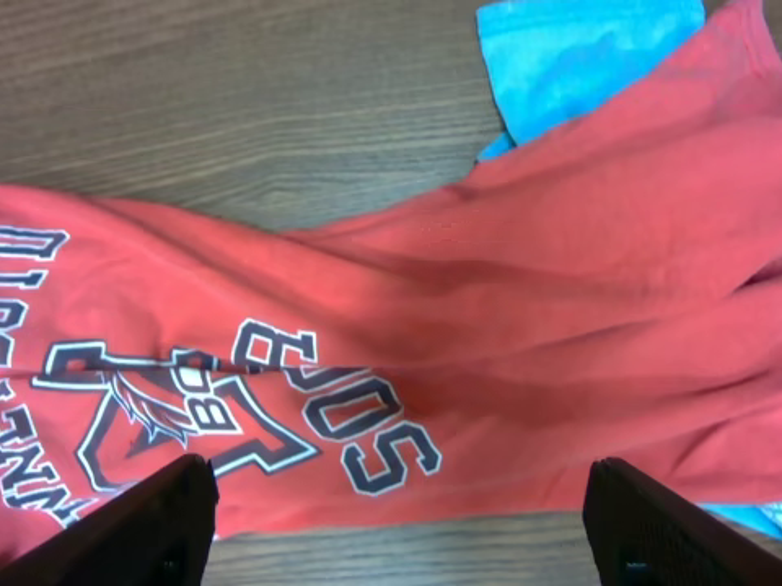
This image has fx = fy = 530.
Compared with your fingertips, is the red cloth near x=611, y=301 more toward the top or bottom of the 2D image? The red cloth near x=611, y=301 is nearer the top of the 2D image than the fingertips.
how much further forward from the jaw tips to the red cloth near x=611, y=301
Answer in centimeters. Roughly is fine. 18 centimeters in the pointing direction.
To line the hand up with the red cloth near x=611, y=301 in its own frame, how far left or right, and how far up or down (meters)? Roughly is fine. It's 0.11 meters to the right and 0.05 meters down.
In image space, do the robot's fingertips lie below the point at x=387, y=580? No.
